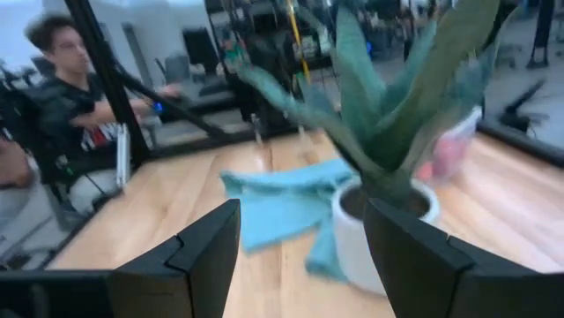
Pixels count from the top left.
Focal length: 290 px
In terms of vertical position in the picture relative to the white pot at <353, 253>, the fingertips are further up.
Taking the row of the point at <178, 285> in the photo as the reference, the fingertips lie above it.
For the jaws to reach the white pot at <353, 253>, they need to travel 5.8cm to the right, 11.4cm down and 11.6cm forward.
